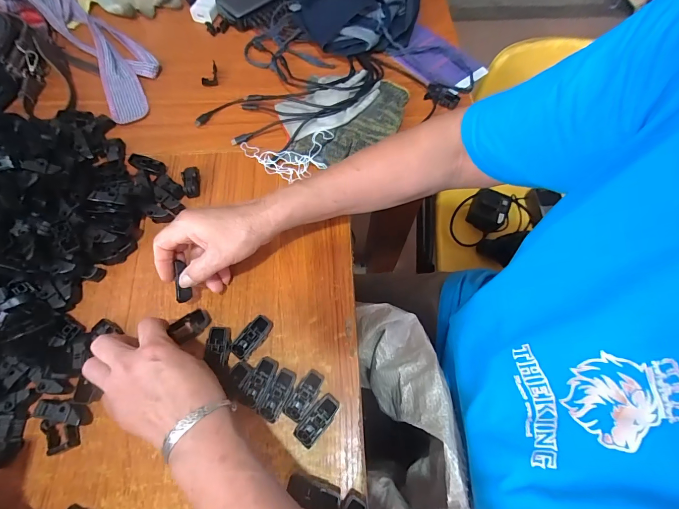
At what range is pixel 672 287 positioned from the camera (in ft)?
0.642

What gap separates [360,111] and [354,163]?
17.7 centimetres

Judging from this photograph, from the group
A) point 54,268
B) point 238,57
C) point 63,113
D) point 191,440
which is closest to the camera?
point 191,440

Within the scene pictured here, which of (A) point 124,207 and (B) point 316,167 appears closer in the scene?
(A) point 124,207

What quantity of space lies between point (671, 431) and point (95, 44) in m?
0.835

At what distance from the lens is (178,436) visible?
0.249 metres

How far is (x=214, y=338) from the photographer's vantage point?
35.6 cm

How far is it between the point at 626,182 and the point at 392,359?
0.319 m

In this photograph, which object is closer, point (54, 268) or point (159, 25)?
point (54, 268)

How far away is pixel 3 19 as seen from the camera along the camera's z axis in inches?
20.30

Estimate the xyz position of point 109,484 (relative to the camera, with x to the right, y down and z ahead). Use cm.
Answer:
(-22.6, 22.5, 31.2)

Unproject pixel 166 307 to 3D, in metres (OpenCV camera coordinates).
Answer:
(-0.205, 0.063, 0.386)

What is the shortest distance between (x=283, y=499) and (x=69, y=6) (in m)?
0.822

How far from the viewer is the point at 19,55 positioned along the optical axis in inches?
19.74

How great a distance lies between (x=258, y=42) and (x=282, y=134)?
212 millimetres

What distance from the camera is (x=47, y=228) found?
0.371m

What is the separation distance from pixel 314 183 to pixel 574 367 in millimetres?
268

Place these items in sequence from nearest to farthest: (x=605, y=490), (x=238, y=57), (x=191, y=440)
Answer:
(x=605, y=490), (x=191, y=440), (x=238, y=57)

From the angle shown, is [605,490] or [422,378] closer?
[605,490]

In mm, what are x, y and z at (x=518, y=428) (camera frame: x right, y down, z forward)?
(143, 140, 267)

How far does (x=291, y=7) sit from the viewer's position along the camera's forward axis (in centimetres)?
58.3

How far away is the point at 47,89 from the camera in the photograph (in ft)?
1.746

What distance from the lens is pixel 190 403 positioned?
26.3cm
